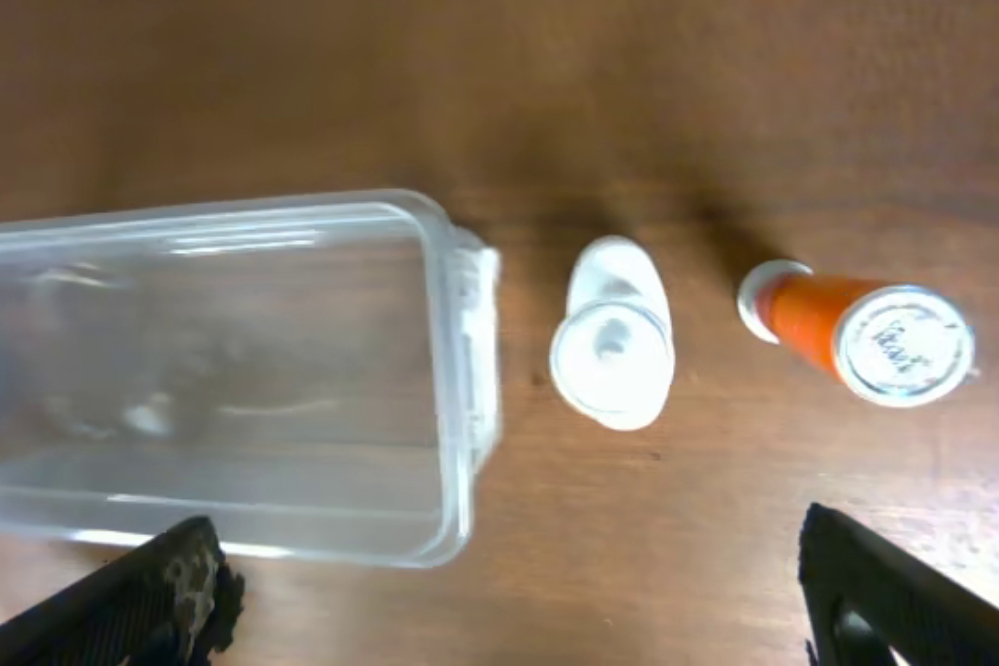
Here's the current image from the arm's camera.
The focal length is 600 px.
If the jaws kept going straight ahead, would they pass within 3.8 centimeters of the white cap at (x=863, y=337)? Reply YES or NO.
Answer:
NO
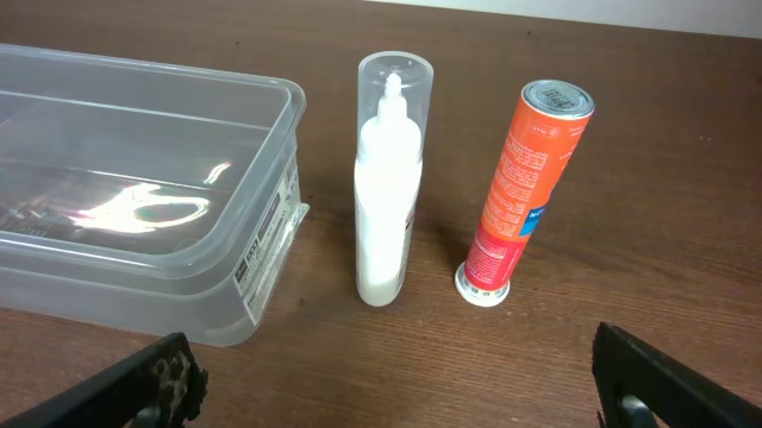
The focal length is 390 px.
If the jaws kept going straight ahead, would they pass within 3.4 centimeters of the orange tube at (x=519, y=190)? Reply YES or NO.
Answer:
NO
